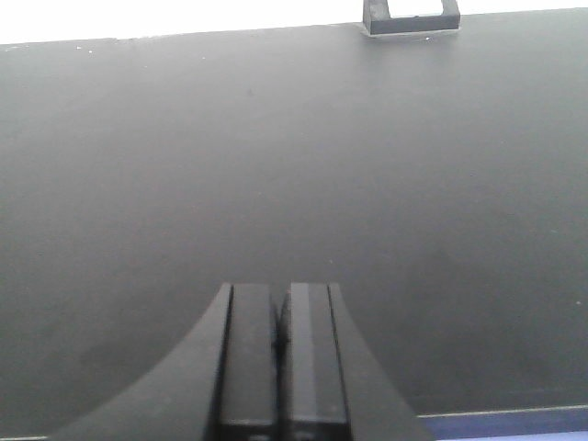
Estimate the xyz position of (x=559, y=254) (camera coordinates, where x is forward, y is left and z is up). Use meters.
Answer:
(0.327, -0.198, -0.039)

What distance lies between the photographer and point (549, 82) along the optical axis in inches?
22.86

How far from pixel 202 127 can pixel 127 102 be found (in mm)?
141

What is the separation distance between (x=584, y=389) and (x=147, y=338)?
9.27 inches

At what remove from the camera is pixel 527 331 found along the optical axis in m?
0.269

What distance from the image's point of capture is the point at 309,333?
0.307 feet

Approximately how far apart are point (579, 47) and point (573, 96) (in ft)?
0.466

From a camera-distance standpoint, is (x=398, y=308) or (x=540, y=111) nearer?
(x=398, y=308)

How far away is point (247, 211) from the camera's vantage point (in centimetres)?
37.9

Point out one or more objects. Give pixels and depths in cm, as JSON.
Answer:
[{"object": "small dark socket box", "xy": [411, 16], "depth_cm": 80.1}, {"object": "thin blue strip", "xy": [505, 421], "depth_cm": 24.3}, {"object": "big black worktop", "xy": [276, 156], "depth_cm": 44.8}, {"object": "white wall", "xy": [185, 16], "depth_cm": 85.2}]

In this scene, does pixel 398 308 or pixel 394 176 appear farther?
pixel 394 176

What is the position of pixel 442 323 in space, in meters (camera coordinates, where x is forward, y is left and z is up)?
(0.276, -0.096, -0.075)

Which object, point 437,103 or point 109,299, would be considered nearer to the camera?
point 109,299

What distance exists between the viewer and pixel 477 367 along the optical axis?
247 mm

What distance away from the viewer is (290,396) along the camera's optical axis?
0.077 metres

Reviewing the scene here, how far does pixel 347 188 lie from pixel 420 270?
111 mm

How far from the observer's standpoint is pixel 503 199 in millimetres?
372

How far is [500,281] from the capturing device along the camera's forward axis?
0.303 meters
